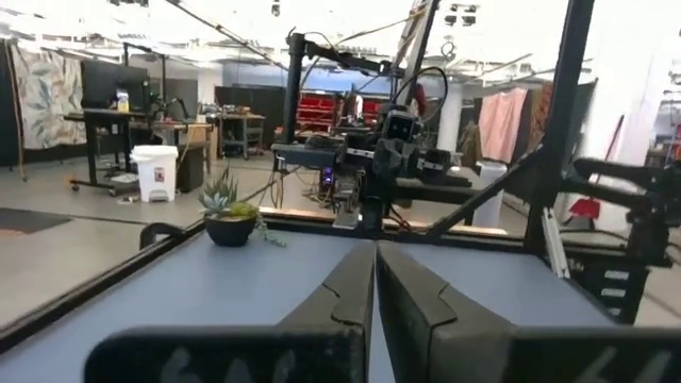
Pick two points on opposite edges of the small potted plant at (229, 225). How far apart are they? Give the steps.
True span: about 10.1 cm
Endpoints: (212, 238), (256, 206)
Apparent span = sqrt((256 - 212)^2 + (238 - 206)^2) = 54 px
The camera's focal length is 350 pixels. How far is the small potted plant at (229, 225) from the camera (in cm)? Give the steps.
Distance from the camera = focal length * true span / apparent span = 350 * 10.1 / 54 = 65.5 cm
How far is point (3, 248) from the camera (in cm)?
256.5
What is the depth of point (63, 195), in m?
3.993
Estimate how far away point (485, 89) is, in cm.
476.9
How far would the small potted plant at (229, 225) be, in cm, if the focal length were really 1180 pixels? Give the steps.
Distance from the camera = focal length * true span / apparent span = 1180 * 10.1 / 54 = 220.7 cm
